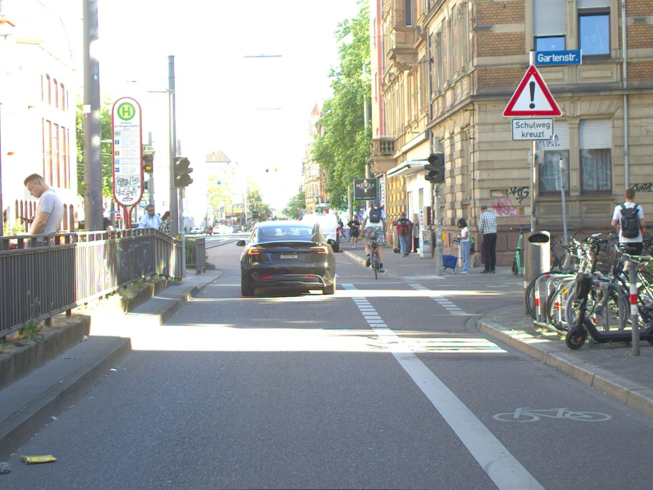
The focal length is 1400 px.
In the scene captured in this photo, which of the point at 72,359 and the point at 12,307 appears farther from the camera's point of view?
the point at 72,359

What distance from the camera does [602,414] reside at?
10929 millimetres

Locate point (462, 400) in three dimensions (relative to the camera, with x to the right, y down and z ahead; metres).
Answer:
(1.15, 1.30, 11.82)

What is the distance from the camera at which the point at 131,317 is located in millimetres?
19069

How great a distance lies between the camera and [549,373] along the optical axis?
1399 centimetres

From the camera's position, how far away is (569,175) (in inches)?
1534

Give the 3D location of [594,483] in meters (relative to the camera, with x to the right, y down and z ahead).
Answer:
(1.55, 1.37, 8.11)

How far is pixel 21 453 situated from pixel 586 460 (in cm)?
365

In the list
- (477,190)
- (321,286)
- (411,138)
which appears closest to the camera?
(321,286)

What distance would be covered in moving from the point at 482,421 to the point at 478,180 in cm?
3228

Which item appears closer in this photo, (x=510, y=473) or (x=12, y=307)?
(x=510, y=473)

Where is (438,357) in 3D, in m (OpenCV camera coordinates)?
(1.26, 1.25, 15.71)

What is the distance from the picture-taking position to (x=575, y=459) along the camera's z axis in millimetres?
8836

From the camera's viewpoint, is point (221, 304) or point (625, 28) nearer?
point (221, 304)

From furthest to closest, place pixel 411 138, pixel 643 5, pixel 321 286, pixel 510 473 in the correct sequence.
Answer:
pixel 411 138 > pixel 643 5 > pixel 321 286 > pixel 510 473

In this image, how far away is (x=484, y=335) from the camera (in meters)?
18.9

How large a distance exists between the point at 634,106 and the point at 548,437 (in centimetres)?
2921

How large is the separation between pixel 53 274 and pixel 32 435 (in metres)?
4.77

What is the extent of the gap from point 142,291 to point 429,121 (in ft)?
118

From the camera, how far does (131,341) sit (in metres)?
16.0

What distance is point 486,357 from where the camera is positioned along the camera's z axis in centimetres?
1561

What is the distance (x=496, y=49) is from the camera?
1524 inches

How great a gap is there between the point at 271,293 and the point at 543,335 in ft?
36.9
